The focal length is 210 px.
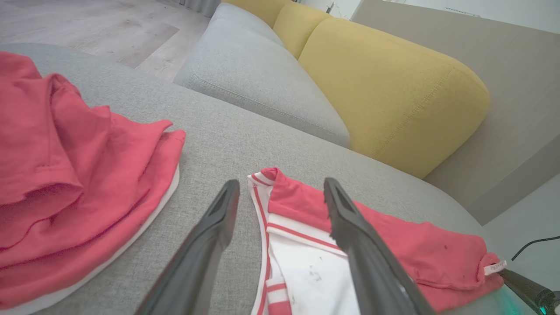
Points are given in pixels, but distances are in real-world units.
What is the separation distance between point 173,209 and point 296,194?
10.9cm

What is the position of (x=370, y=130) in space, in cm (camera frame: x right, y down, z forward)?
(30.5, -12.4, 71.8)

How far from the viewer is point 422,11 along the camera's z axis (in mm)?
1031

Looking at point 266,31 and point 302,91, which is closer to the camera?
point 302,91

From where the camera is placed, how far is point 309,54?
1.330 metres

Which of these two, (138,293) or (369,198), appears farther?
(369,198)

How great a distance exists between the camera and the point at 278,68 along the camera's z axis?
30.64 inches

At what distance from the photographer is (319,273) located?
0.579ft

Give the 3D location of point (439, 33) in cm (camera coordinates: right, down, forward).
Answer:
(71.7, -60.3, 92.6)

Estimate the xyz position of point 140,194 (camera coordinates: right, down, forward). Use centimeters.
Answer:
(-10.4, 2.1, 15.8)

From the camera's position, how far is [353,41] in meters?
0.944

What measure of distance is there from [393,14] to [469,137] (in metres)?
0.930

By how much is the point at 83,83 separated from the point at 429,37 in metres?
1.282

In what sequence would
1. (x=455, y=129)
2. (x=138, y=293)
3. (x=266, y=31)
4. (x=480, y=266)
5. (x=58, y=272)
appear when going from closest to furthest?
(x=58, y=272), (x=138, y=293), (x=480, y=266), (x=455, y=129), (x=266, y=31)

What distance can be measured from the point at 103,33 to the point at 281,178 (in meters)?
1.601

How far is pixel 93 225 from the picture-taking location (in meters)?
0.131

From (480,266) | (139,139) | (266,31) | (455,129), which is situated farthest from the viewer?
(266,31)

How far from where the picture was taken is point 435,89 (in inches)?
22.89

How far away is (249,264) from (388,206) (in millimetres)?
260

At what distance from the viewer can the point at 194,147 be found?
24.1cm

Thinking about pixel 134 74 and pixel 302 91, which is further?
pixel 302 91

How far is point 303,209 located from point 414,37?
1.269 metres

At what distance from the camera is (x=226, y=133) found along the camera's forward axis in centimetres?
29.4
